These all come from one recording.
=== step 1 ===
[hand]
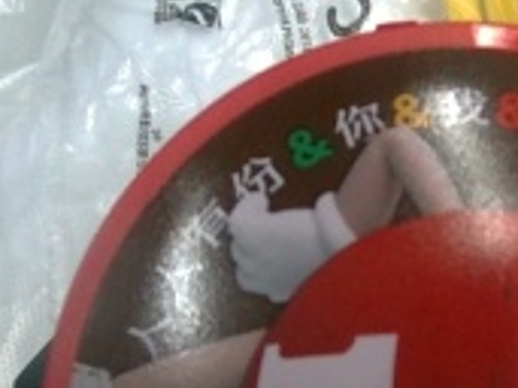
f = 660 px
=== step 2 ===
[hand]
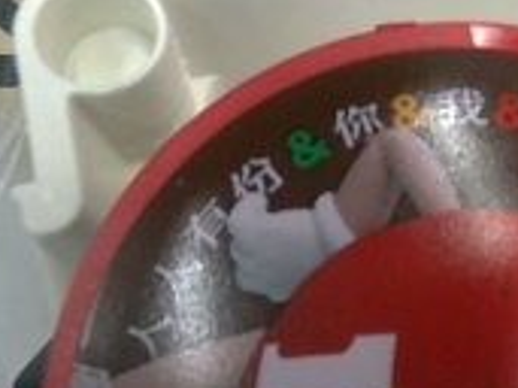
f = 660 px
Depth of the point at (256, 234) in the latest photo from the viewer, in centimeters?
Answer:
6.5 centimeters from the camera.
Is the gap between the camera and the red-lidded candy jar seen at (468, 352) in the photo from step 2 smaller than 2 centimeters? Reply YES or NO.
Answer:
NO
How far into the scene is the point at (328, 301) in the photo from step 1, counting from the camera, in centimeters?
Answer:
I'd estimate 6.2 centimeters.
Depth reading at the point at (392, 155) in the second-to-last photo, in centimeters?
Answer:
6.4 centimeters.
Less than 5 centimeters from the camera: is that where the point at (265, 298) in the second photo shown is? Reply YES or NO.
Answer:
NO
